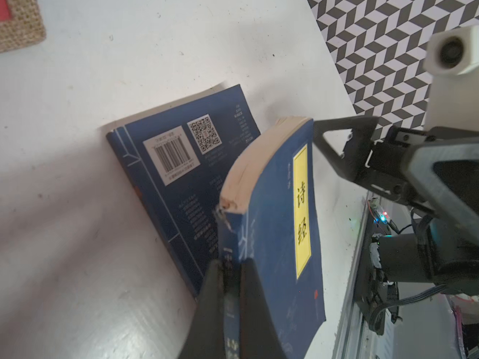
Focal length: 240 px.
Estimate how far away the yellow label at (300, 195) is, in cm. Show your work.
Physical span ≈ 7.7 cm
Edge pixels: (299, 151), (303, 269)
Span in pixels = √((303 - 299)² + (269 - 151)²) = 118 px
Distance from the camera = focal length × physical span / span in pixels = 240 × 7.7 / 118 = 15.7 cm
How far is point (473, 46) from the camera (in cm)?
16.8
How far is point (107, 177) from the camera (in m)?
0.148
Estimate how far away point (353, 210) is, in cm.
41.3
